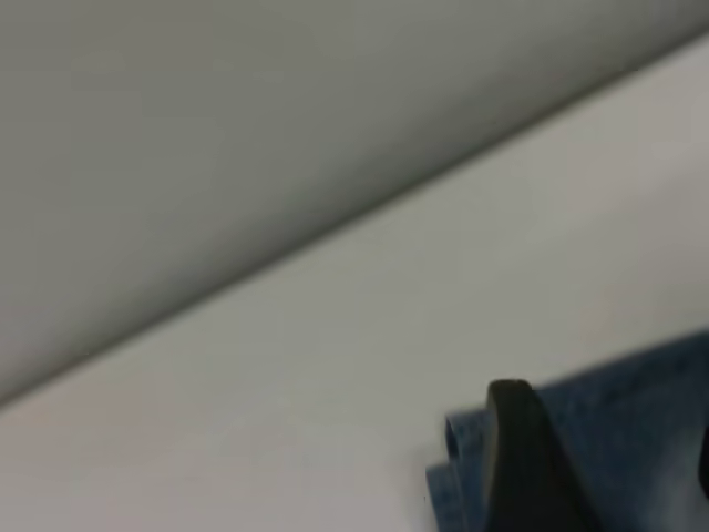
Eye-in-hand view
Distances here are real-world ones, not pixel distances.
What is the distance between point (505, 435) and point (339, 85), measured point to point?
37.2 cm

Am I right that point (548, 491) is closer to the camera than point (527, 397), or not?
yes

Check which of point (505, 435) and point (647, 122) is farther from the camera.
point (647, 122)

